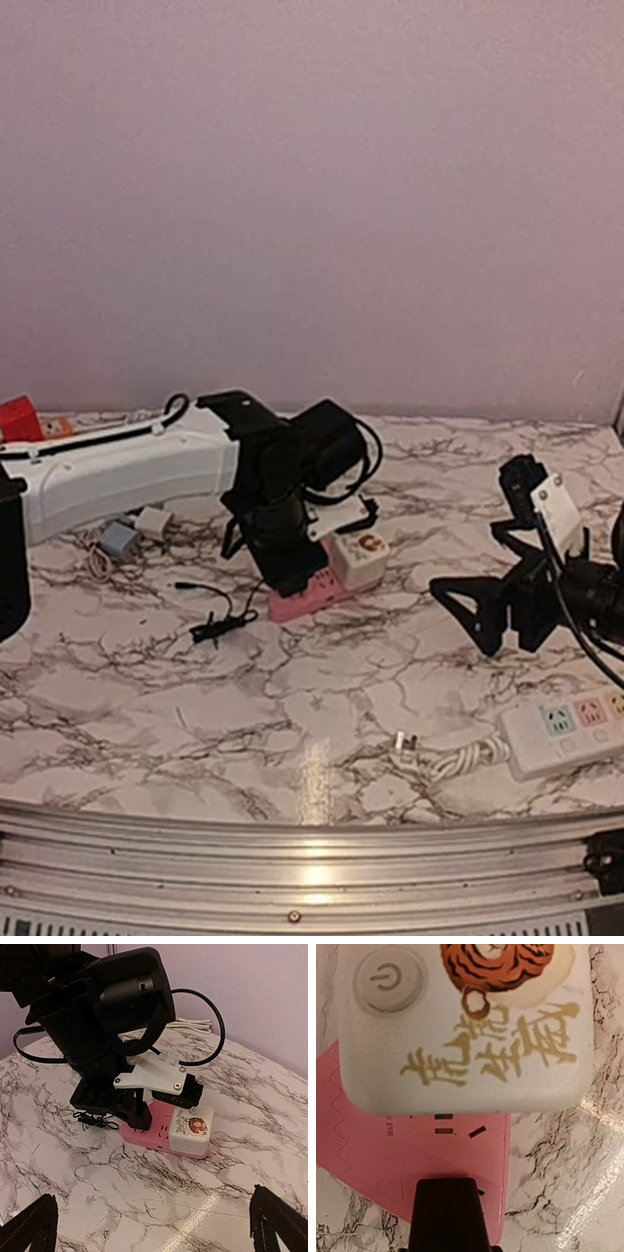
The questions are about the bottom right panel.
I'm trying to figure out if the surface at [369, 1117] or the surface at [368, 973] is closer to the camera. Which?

the surface at [368, 973]

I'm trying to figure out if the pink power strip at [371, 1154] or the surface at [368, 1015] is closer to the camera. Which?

the surface at [368, 1015]

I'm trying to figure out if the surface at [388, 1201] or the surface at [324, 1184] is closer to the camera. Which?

the surface at [388, 1201]

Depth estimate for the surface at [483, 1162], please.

11.9 centimeters

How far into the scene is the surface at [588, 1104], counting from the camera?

13.8 centimeters

